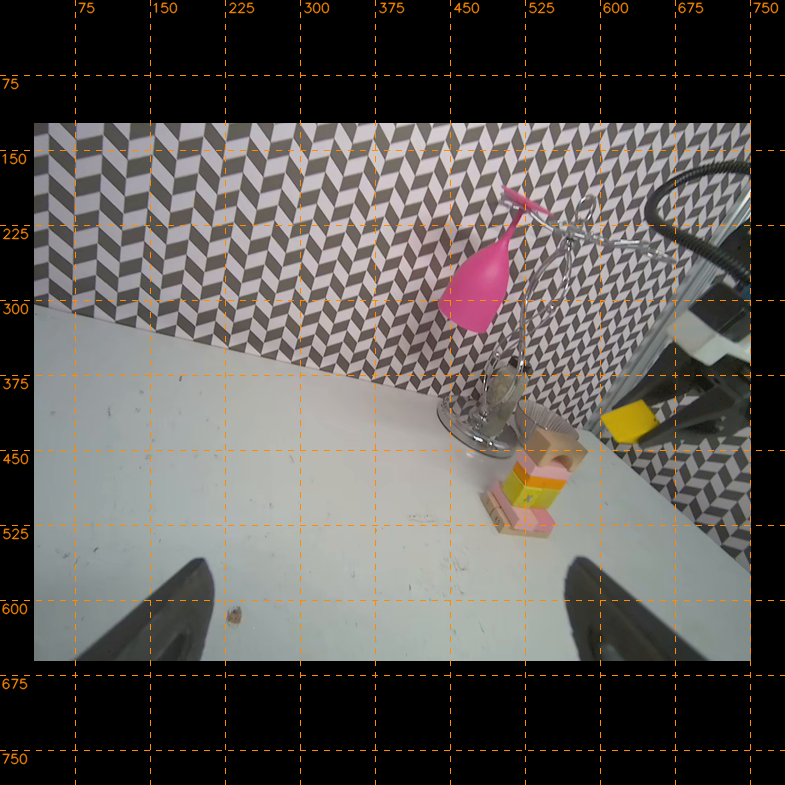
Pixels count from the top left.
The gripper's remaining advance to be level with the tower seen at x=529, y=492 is 256 mm.
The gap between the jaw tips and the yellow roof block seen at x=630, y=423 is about 342 mm.
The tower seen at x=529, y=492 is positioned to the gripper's right.
